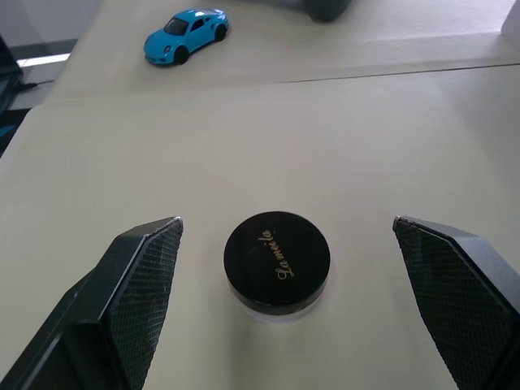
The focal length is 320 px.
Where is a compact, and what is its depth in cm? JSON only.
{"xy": [277, 255], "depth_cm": 15.4}
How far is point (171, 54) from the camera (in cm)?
31.2
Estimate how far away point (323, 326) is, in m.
0.149
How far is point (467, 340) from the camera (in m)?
0.067
